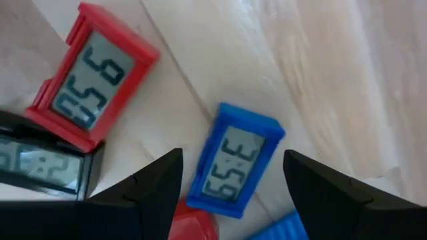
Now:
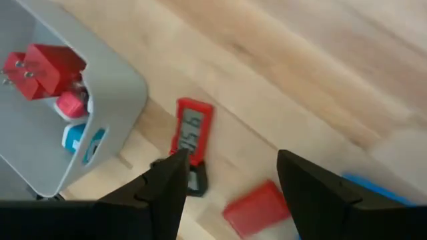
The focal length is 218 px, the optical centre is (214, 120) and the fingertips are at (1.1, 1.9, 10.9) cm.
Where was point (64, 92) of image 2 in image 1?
out of view
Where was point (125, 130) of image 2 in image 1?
out of view
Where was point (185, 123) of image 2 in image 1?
[85, 63]
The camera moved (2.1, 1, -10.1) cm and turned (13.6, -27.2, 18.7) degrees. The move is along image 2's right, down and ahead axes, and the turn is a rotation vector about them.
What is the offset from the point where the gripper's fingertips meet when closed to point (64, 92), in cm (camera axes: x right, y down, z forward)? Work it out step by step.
Match in image 1: out of view, so can't triangulate
Depth by eye ~ 23.2 cm
Right of the camera ~ -16.1 cm
Down from the camera ~ -3.1 cm
From the fingertips = (right, down, depth) - fingertips = (-16.1, -3.1, 23.2) - (1.1, 1.9, 10.9) = (-17.2, -5.0, 12.3) cm
Would closing now pinch that exact spot? no
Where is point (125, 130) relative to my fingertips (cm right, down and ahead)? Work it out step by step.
Match in image 1: out of view, so can't triangulate
Depth by eye ~ 25.0 cm
Right of the camera = (x - centre x) * depth / focal length = (125 - 214) * 25.0 / 218 = -10.2 cm
Down from the camera = (y - centre y) * depth / focal length = (130 - 120) * 25.0 / 218 = 1.1 cm
From the fingertips = (right, down, depth) - fingertips = (-10.2, 1.1, 25.0) - (1.1, 1.9, 10.9) = (-11.3, -0.8, 14.1) cm
Would closing now pinch that exact spot? no
